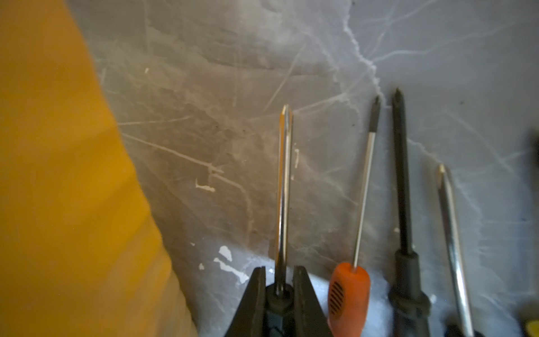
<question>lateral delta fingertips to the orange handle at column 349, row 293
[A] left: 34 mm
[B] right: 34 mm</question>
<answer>B</answer>
